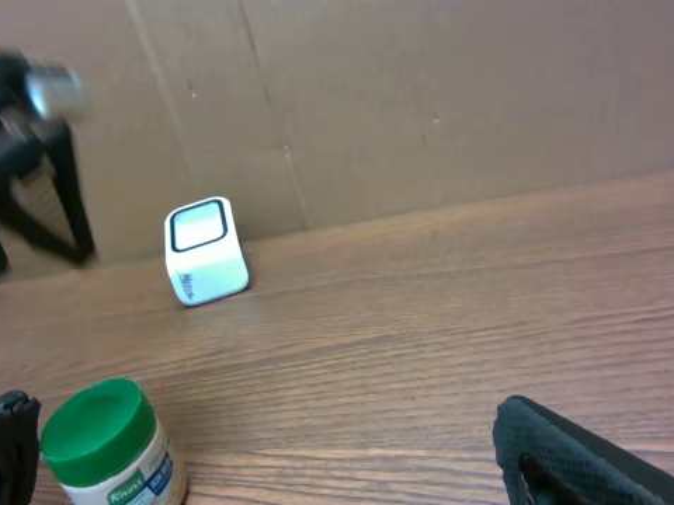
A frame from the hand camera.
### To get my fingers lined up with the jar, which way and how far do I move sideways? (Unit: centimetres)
left 9.3 centimetres

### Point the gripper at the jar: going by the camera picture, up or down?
down

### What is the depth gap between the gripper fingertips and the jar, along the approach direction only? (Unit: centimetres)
roughly 11.1 centimetres

